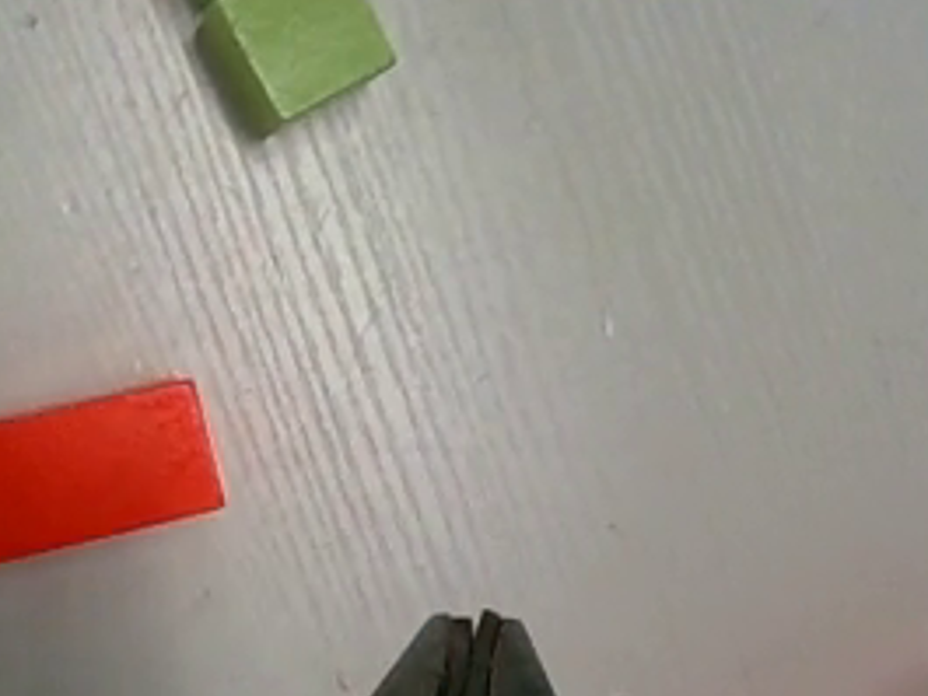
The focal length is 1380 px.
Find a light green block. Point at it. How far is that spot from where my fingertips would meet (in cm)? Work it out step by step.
Where the fingertips would meet: pixel (475, 652), depth ≈ 14.9 cm
Light green block: pixel (295, 40), depth ≈ 24.8 cm
Forward = object depth - fingertip depth = 24.8 - 14.9 = 9.9 cm
Right of the fingertips ≈ -3.7 cm
Down from the fingertips ≈ -10.0 cm
Straight-line distance = sqrt(forward^2 + right^2 + down^2) = sqrt(9.9^2 + (-3.7)^2 + (-10.0)^2) = 14.5 cm
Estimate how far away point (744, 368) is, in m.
0.310
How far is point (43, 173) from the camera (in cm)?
25.9
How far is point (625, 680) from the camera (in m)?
0.309
